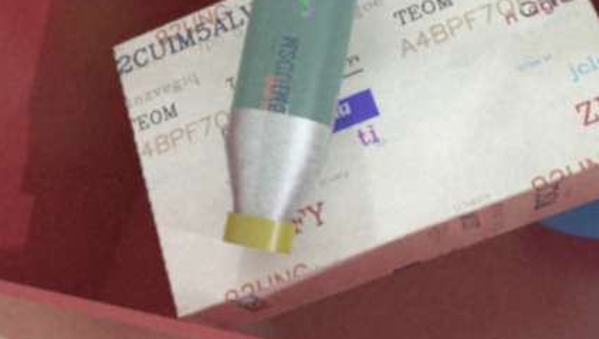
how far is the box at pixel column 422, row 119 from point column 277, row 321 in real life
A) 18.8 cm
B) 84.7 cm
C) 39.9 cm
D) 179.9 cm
A) 18.8 cm

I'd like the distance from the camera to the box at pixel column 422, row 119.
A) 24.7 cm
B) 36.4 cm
B) 36.4 cm

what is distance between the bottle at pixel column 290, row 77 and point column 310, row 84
0.9 cm

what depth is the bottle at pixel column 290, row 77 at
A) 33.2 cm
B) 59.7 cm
A) 33.2 cm

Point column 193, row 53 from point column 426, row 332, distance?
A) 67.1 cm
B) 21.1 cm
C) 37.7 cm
B) 21.1 cm

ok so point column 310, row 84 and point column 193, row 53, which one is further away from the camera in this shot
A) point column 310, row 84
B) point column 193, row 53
B) point column 193, row 53

